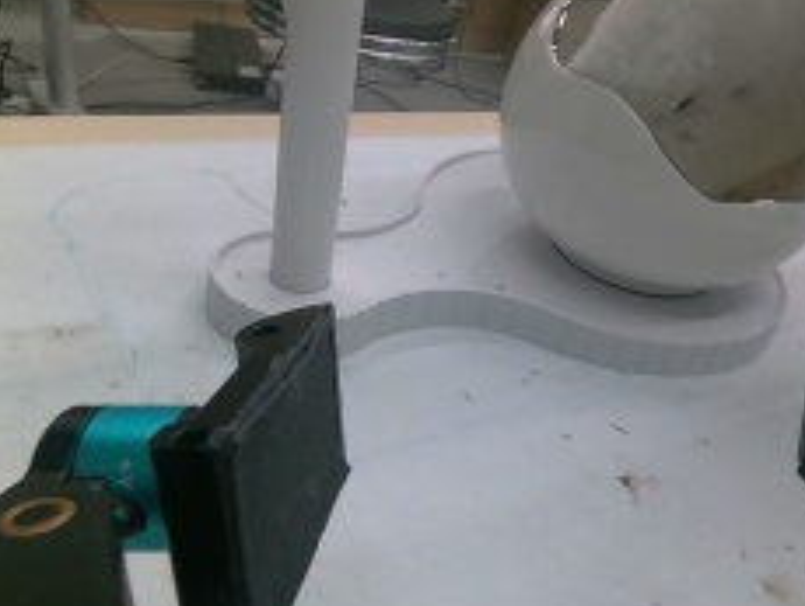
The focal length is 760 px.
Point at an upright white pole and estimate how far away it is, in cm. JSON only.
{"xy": [323, 103], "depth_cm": 22.0}
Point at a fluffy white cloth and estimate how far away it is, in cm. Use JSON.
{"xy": [729, 50], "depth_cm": 25.1}
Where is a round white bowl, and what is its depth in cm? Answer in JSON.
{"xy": [642, 194], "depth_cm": 25.6}
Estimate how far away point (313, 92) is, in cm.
21.7
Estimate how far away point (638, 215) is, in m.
0.262
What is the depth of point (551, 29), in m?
0.271
